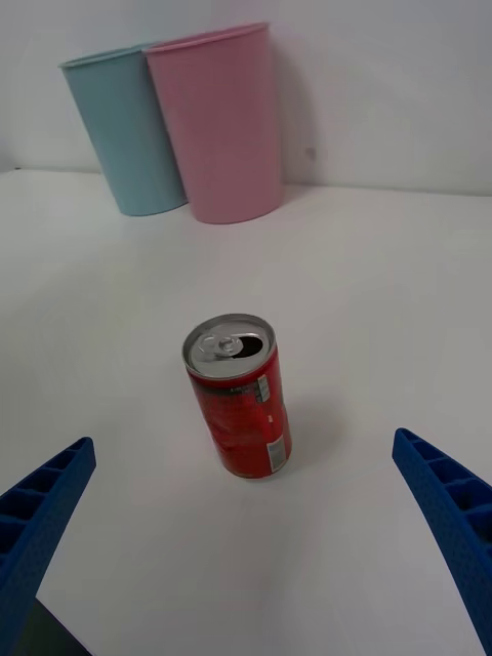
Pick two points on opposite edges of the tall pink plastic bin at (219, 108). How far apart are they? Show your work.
Real span ≈ 14.2 cm
Edge pixels: (172, 137), (276, 116)
Span in the image = √((276 - 172)² + (137 - 116)²) = 106 px
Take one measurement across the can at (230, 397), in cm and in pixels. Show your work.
Real span ≈ 4.8 cm
Edge pixels: (199, 403), (281, 389)
Span in the image = √((281 - 199)² + (403 - 389)²) = 83 px
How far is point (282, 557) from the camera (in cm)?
22.9
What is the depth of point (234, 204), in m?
0.57
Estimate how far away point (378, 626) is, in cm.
19.6
